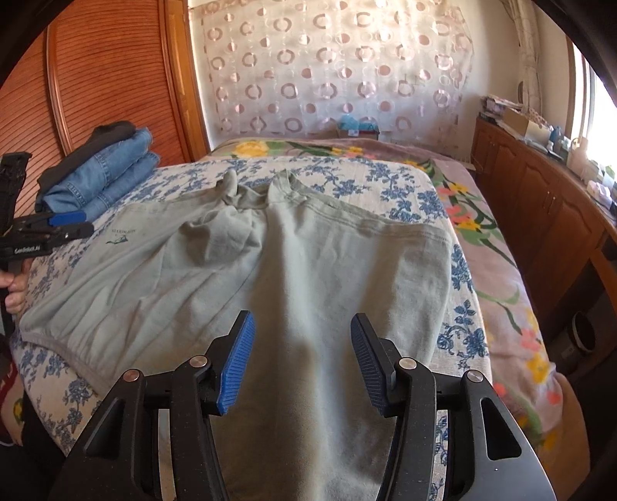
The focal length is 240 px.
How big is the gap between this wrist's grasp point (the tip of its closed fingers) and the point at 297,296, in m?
0.030

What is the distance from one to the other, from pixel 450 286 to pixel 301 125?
2.045m

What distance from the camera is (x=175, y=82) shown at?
3.059 feet

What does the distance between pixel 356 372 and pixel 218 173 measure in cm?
35.0

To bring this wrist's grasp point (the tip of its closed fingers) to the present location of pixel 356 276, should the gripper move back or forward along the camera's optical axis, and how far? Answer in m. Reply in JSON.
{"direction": "forward", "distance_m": 0.048}

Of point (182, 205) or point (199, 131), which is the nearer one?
point (182, 205)

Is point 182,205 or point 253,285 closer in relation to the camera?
point 253,285

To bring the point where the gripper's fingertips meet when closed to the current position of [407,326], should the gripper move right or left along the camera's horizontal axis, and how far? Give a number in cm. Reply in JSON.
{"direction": "right", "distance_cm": 6.3}

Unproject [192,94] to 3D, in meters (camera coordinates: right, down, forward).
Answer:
(-1.024, -1.505, 1.667)

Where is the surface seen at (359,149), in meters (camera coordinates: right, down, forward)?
(0.296, -0.549, 1.125)

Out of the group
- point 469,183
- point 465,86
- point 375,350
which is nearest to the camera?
point 375,350

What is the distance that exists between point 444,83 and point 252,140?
1.536 metres

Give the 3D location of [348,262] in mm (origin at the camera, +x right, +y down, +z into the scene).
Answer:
(37, 6, 189)

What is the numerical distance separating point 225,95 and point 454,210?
2098 mm

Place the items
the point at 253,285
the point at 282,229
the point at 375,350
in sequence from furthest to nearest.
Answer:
the point at 282,229 > the point at 253,285 > the point at 375,350

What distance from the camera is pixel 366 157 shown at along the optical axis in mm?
1067

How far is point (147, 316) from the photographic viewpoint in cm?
14.7

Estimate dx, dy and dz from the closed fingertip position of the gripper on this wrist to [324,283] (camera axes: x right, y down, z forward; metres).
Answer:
(0.015, -0.016, 0.046)

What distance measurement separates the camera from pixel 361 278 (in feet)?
0.568

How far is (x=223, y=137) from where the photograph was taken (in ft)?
6.802

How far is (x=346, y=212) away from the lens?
0.238m

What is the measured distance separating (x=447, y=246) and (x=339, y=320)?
10.5 centimetres

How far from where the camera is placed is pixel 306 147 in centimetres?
117.7

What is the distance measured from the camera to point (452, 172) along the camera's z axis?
0.956 m

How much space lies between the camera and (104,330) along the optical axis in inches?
5.62

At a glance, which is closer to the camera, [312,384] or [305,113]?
[312,384]

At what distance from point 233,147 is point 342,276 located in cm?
130.4
